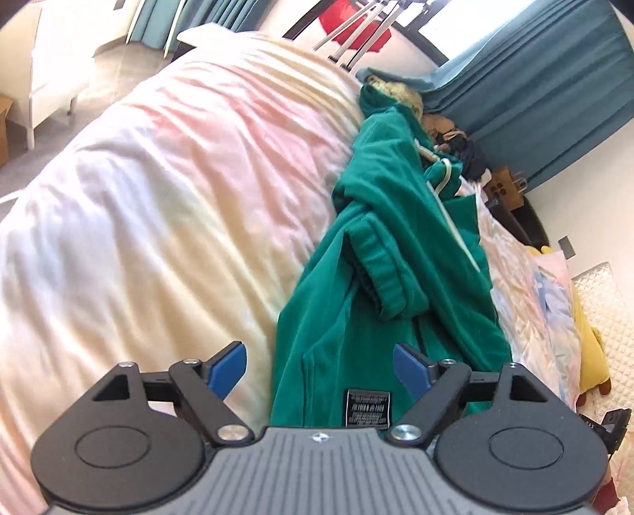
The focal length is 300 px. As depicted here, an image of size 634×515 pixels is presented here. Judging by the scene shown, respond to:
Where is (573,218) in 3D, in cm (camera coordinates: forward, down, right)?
(160.3, -39.4, 189.0)

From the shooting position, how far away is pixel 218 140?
0.280m

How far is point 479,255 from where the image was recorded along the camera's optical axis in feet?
1.800

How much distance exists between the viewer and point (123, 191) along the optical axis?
0.639 feet

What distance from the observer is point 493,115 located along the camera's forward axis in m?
1.564

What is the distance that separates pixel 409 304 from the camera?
12.77 inches

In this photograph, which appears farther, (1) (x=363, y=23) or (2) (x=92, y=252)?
(1) (x=363, y=23)

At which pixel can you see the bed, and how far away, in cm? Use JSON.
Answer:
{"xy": [158, 221], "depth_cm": 20.4}

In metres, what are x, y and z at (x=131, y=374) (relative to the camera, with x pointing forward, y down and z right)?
(0.077, 0.034, -0.062)

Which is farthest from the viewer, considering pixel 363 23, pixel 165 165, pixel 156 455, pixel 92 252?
pixel 363 23

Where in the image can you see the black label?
[367, 408]

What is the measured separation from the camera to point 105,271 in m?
0.163

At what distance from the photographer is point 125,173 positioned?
20.2 cm

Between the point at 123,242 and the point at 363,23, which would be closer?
the point at 123,242

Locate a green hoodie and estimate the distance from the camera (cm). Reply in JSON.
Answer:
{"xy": [396, 285], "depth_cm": 31.4}

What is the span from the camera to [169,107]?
0.266 metres

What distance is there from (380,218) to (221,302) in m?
0.216

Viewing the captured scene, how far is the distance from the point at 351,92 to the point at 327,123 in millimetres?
209

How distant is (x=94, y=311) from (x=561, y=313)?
154.8 centimetres

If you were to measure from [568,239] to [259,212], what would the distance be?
2276 mm
